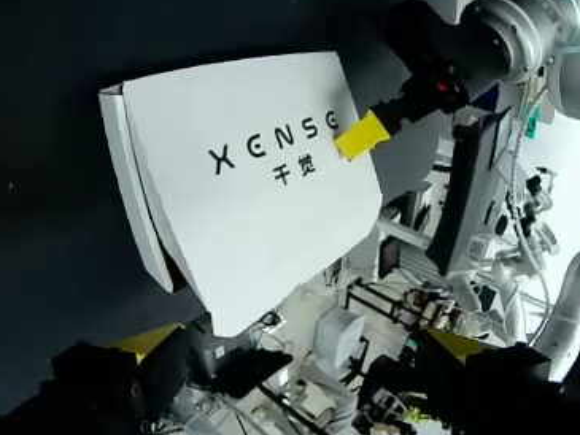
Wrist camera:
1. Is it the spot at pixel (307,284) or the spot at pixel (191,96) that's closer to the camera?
the spot at pixel (191,96)
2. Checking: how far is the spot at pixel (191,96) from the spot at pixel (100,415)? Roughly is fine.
approximately 171 millimetres
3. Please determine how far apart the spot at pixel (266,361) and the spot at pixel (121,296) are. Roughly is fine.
approximately 958 millimetres
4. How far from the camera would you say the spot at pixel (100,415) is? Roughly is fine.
approximately 55 millimetres
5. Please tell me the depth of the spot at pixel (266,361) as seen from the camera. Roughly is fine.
approximately 1093 millimetres
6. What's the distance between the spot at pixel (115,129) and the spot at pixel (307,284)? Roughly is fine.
approximately 1957 millimetres
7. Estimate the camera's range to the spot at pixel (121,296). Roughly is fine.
approximately 242 millimetres
